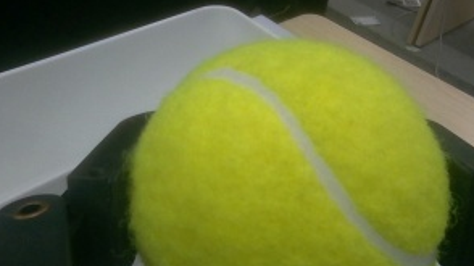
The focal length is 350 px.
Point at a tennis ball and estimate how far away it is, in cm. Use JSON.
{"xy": [291, 194], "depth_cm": 5.4}
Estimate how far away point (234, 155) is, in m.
0.056
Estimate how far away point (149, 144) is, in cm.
6.5
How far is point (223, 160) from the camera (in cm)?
5.6
